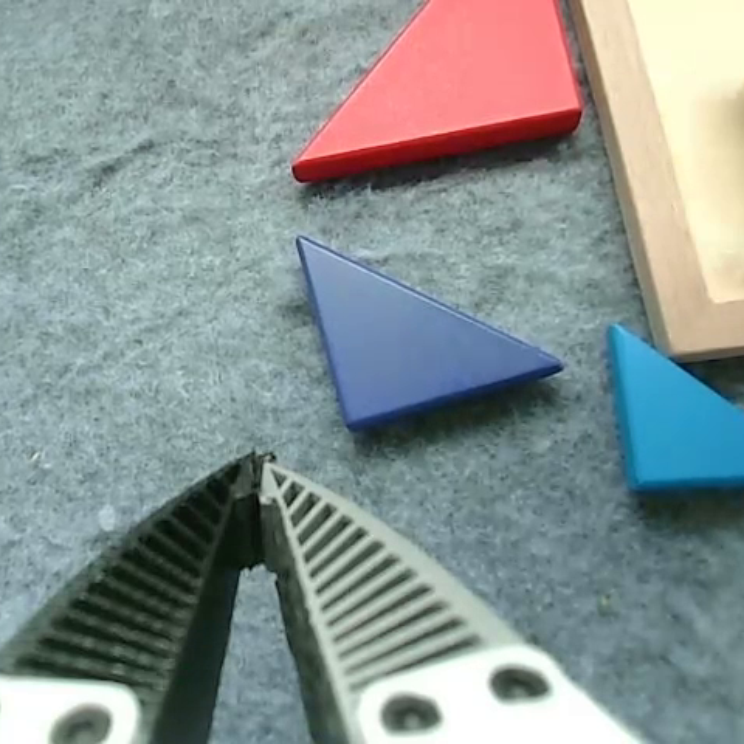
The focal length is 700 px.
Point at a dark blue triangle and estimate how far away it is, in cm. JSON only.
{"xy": [408, 355], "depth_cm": 14.9}
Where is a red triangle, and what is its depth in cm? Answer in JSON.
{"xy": [476, 76], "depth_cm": 16.6}
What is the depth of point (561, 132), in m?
0.162
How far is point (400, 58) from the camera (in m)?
0.172
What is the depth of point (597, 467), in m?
0.144
